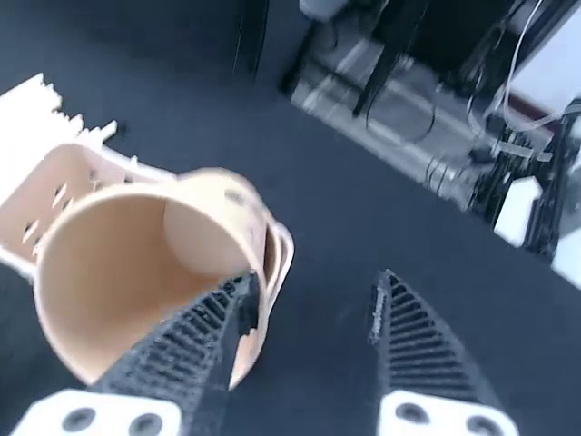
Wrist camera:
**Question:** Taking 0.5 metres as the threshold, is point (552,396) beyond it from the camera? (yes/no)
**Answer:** No.

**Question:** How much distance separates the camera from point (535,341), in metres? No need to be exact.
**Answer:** Along the camera's viewing axis, point (535,341) is 0.40 metres out.

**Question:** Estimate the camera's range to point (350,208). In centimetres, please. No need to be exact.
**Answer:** Seen from the camera, point (350,208) lies at a depth of 43 centimetres.

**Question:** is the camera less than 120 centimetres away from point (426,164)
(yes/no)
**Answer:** No.

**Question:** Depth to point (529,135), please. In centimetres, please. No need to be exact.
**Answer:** The distance from the camera to point (529,135) is 151 centimetres.

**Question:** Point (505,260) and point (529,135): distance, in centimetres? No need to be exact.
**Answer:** A string stretched from point (505,260) to point (529,135) would measure 129 centimetres.

